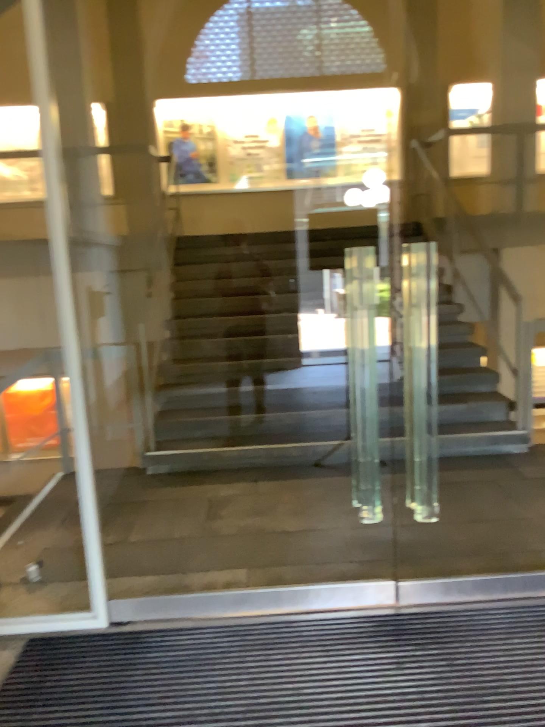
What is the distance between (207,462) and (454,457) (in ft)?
5.84

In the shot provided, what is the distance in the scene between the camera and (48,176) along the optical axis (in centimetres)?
225

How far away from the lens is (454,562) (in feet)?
9.43

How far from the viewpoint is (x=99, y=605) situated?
252cm

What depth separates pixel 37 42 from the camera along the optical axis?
85.1 inches

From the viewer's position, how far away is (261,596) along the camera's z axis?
2572 millimetres

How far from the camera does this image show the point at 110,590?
2.67m

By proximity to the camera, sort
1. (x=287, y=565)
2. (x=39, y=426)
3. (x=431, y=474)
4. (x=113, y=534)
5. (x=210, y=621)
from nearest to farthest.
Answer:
(x=210, y=621) → (x=287, y=565) → (x=113, y=534) → (x=431, y=474) → (x=39, y=426)

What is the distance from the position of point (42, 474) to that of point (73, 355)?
226cm

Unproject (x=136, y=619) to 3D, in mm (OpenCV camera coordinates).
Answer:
(-566, 1104, 2502)

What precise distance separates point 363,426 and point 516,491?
171 cm

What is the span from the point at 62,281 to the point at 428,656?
2.01 m

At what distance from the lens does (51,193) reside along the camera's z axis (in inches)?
89.1

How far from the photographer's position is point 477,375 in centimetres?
479

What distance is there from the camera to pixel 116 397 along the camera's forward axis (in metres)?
4.43

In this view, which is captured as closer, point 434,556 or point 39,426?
point 434,556

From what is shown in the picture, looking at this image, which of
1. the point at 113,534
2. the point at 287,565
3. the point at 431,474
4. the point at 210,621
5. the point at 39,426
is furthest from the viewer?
the point at 39,426

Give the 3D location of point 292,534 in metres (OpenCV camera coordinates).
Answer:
(0.12, 0.99, 3.31)

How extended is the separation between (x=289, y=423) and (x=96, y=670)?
260cm

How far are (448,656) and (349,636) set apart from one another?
0.39m

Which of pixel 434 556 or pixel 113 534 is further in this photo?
pixel 113 534

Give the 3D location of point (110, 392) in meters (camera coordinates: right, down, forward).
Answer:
(-1.19, 0.27, 4.41)
